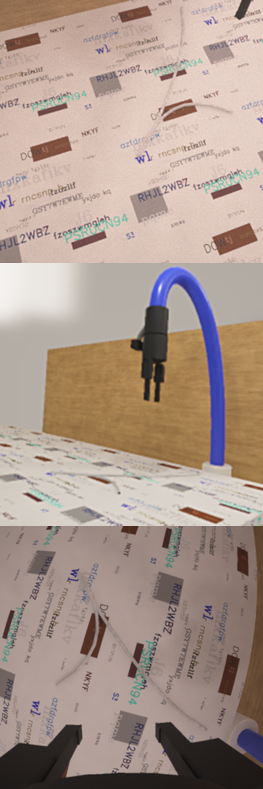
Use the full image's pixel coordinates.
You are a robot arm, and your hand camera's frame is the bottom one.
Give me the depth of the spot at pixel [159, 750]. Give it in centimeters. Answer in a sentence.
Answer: The range from the camera to the spot at pixel [159, 750] is 34 cm.
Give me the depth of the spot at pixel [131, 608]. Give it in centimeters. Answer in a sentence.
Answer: The range from the camera to the spot at pixel [131, 608] is 35 cm.
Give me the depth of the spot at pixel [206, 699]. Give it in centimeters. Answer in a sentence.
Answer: The range from the camera to the spot at pixel [206, 699] is 35 cm.
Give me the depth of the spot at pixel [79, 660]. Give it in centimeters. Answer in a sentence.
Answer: The range from the camera to the spot at pixel [79, 660] is 34 cm.
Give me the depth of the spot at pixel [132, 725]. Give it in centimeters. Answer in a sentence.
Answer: The range from the camera to the spot at pixel [132, 725] is 34 cm.
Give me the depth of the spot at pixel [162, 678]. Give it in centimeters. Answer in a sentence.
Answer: The range from the camera to the spot at pixel [162, 678] is 35 cm.
